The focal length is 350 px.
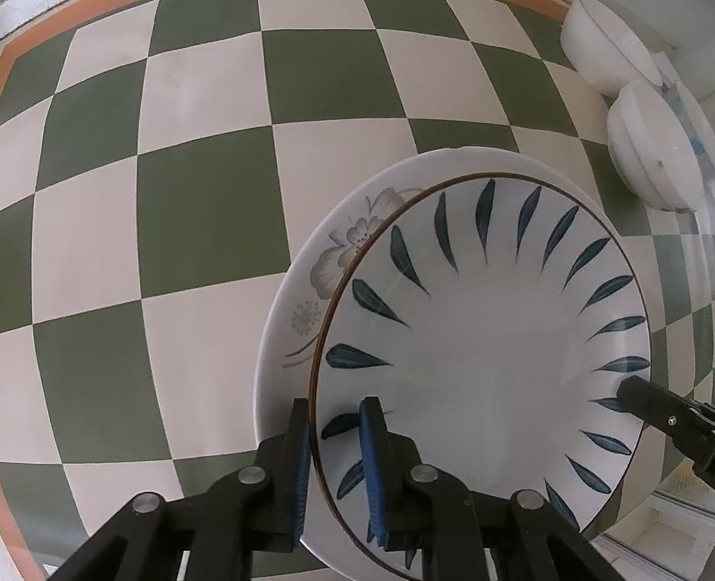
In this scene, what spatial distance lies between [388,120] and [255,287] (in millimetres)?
122

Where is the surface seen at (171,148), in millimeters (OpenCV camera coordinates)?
(-101, -81, 161)

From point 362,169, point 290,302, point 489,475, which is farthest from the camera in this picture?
point 362,169

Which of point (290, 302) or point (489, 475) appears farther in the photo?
point (489, 475)

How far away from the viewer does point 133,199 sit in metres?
0.154

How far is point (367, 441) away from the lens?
9.0 centimetres

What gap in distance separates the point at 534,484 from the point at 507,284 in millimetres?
103

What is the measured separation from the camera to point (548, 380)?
15.6 centimetres

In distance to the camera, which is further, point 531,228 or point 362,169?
point 362,169

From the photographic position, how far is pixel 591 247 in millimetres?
143

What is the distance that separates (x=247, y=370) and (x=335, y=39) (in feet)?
0.700

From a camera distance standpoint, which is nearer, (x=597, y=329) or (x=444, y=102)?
(x=597, y=329)

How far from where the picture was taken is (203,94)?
16.7 cm

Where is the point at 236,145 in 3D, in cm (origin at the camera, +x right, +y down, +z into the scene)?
(-6.4, -7.9, 16.8)

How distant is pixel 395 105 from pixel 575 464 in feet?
0.747

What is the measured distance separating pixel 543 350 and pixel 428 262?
0.261ft

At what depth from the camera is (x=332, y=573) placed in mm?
150

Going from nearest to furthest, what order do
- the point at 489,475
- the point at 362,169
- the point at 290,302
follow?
the point at 290,302 → the point at 489,475 → the point at 362,169

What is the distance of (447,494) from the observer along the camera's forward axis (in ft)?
0.207

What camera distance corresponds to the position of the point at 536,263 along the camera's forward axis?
14.9 cm

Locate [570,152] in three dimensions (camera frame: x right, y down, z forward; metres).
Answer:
(0.167, -0.110, 0.217)

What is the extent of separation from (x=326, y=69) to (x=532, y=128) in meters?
0.149

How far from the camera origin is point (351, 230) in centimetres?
12.1
